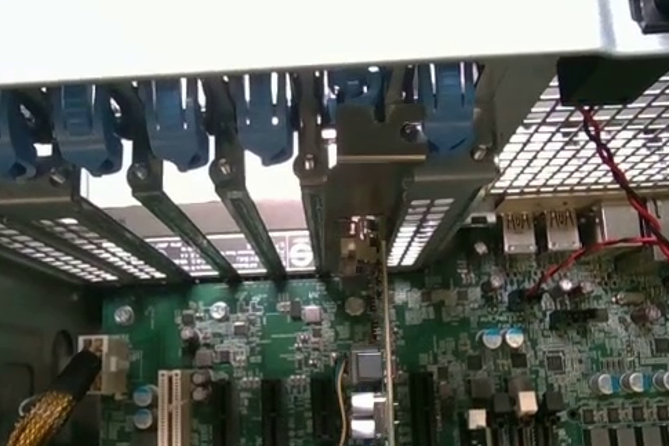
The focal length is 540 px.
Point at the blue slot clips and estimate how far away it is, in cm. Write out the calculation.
Pixel: (177, 115)
Edge pixels: (148, 129), (200, 119)
Span in the image = √((200 − 148)² + (129 − 119)²) = 53 px
Real span ≈ 1.2 cm
Distance from the camera = focal length × real span / span in the image = 540 × 1.2 / 53 = 12.2 cm
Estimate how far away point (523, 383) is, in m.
0.225
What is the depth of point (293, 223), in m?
0.235
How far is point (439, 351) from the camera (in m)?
0.230
